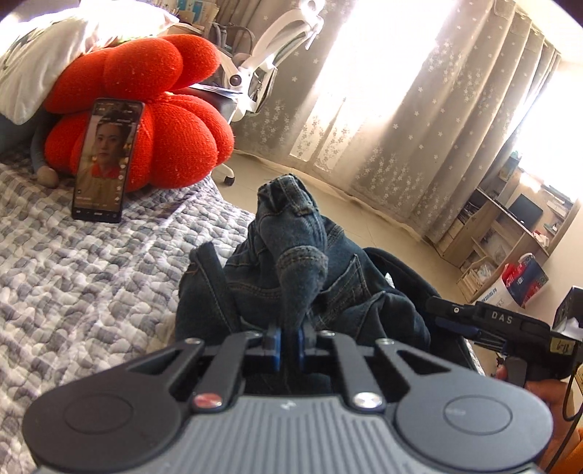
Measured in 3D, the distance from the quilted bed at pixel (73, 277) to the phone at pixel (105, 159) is 168 mm.
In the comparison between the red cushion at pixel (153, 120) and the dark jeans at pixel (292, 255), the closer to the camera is the dark jeans.
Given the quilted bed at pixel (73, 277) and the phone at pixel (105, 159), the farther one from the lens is the phone.
